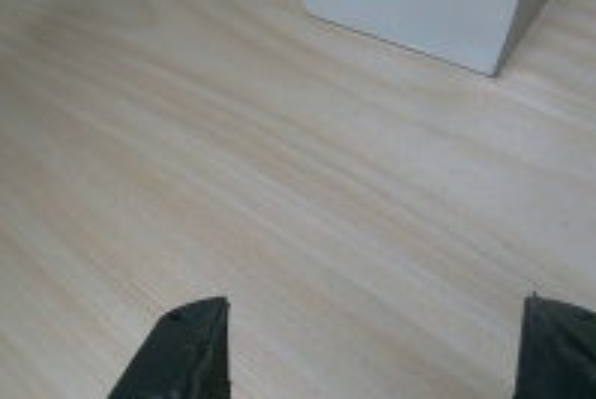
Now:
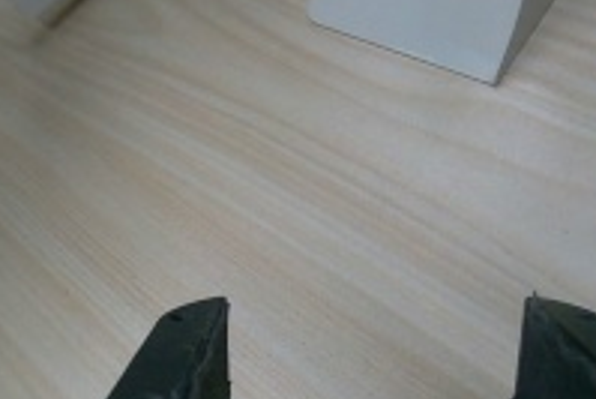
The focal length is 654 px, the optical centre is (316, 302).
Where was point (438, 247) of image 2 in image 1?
[437, 242]
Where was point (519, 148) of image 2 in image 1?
[518, 141]
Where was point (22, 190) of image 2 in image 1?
[16, 186]
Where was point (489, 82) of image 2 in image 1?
[487, 74]
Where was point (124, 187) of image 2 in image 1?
[119, 182]
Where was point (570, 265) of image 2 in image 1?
[570, 259]
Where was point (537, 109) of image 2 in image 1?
[536, 101]
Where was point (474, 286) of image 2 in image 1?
[473, 281]
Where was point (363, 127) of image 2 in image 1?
[360, 120]
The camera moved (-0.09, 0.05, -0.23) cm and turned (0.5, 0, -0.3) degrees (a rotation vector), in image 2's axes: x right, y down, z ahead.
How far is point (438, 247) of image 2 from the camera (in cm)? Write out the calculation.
Match in image 1: (437, 242)
Lens distortion: small
Corrected for the turn = (437, 242) rotated by (-0.5, 0, 0.3) degrees = (437, 248)
Disparity in x = 437 - 438 = -1 px, too small to triangulate
Estimated depth ≈ 19.6 cm
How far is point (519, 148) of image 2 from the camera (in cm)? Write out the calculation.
Match in image 1: (518, 141)
Lens distortion: small
Corrected for the turn = (518, 141) rotated by (-0.5, 0, 0.3) degrees = (518, 148)
Disparity in x = 518 - 519 = -1 px, too small to triangulate
Estimated depth ≈ 19.7 cm
